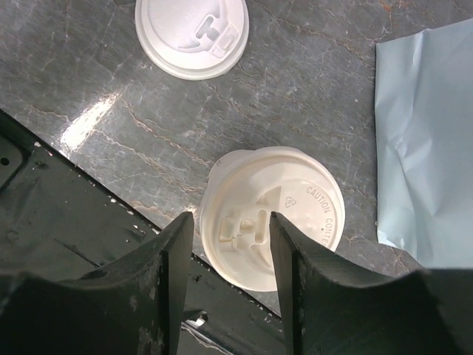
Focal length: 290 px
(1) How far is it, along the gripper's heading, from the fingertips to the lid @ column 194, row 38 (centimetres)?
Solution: 14.8 cm.
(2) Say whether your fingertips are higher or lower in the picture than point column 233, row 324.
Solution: Higher.
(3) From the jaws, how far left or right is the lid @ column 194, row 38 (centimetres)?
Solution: Left 2.9 cm.
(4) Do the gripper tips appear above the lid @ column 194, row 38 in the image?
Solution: No.
